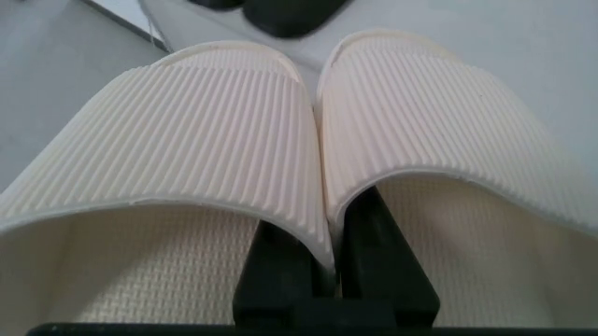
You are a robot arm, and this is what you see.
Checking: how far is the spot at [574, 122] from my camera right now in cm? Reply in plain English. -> I'd say 19.8 centimetres.
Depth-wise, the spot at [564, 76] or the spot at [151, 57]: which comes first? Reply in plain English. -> The spot at [564, 76] is closer.
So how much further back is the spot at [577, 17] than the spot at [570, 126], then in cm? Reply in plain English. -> by 4.0 centimetres
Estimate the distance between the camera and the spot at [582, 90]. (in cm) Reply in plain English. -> About 20.8 centimetres from the camera.
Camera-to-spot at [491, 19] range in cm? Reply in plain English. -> About 24.0 centimetres.
